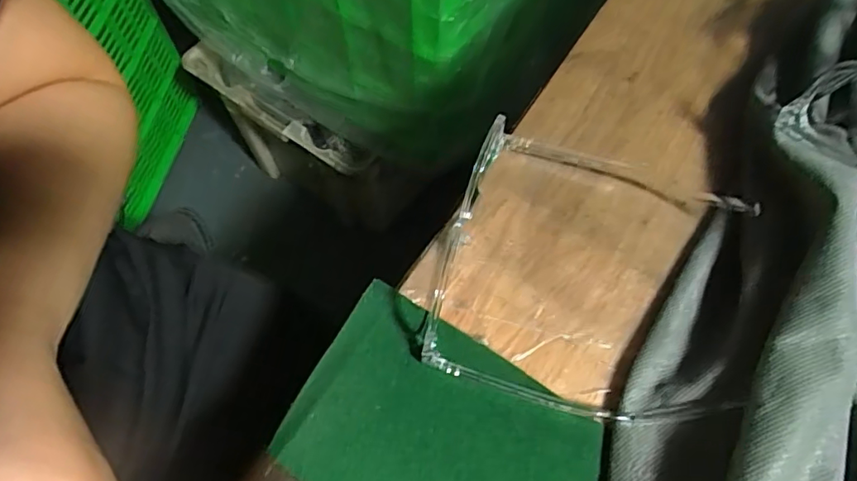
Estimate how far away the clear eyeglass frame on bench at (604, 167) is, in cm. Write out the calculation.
Edges: (429, 302), (743, 405)
Real span: about 17.9 cm
Apparent span = sqrt((743 - 429)^2 + (405 - 302)^2) = 330 px
Focal length: about 560 px
Distance = focal length * real span / apparent span = 560 * 17.9 / 330 = 30.4 cm
